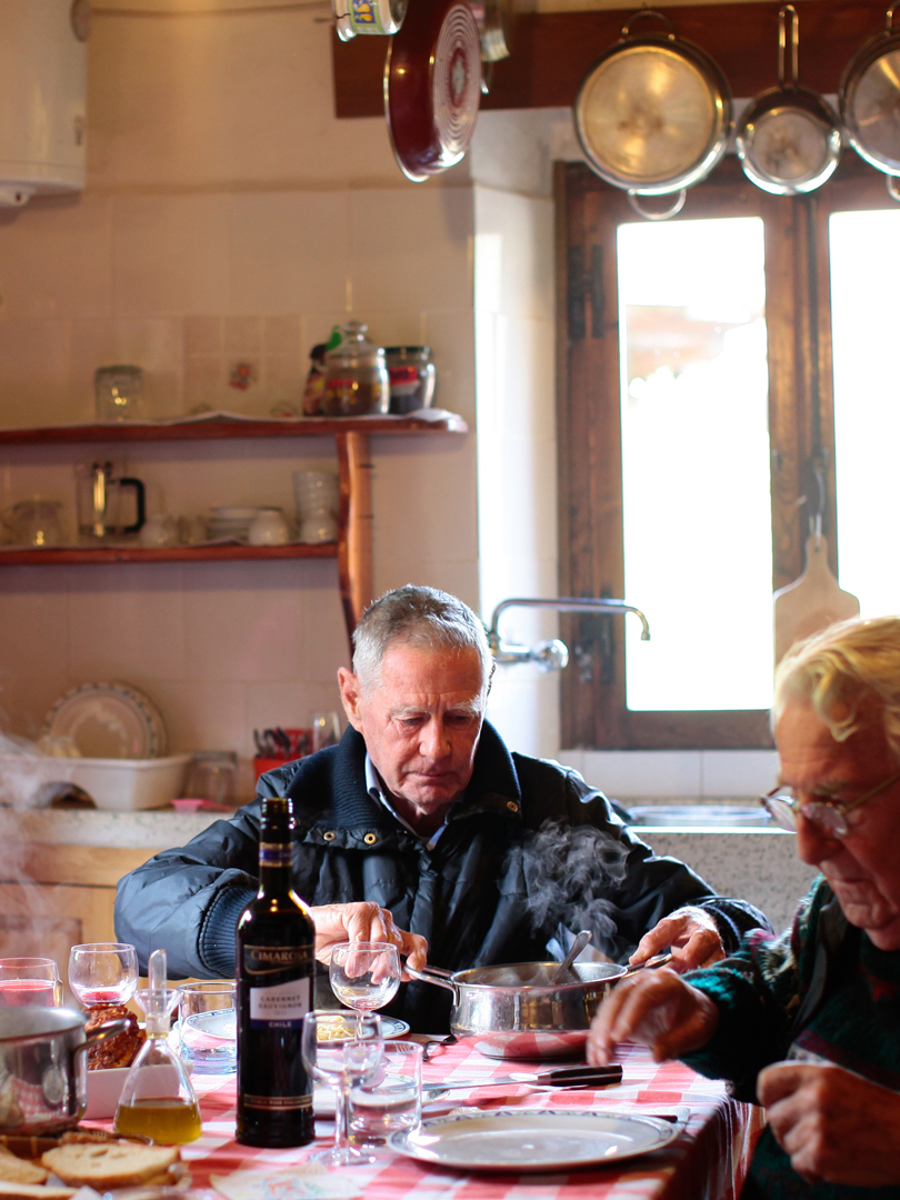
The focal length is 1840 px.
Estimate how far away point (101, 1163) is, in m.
1.595
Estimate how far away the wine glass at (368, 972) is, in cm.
196.1
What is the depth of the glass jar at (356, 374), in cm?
393.2
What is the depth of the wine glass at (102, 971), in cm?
199.6
